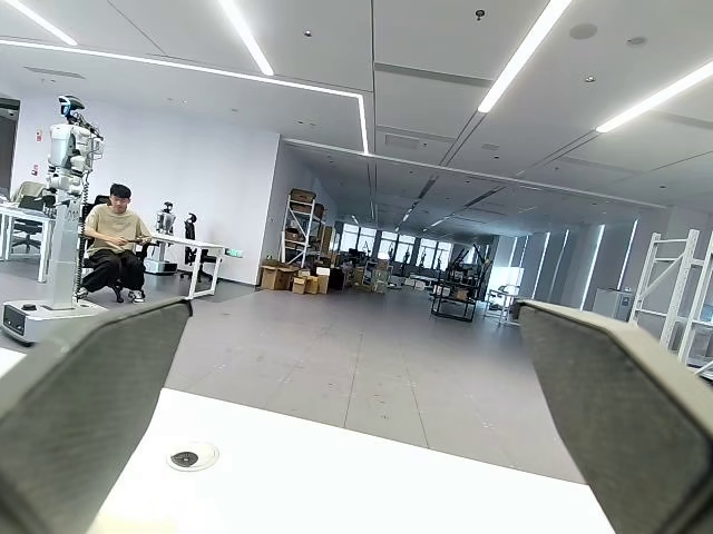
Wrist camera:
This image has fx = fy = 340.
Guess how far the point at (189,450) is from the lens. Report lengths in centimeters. The point at (189,450) sits 41.4 cm from the camera.
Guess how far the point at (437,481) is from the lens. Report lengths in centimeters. The point at (437,481) sits 44.6 cm from the camera.
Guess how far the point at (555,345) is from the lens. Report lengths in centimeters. The point at (555,345) sits 8.2 cm from the camera.
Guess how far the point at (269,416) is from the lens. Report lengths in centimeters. The point at (269,416) sits 52.0 cm from the camera.
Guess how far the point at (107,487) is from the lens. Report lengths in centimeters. The point at (107,487) sits 6.9 cm from the camera.
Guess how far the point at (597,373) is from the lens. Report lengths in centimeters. The point at (597,373) sits 7.0 cm from the camera.
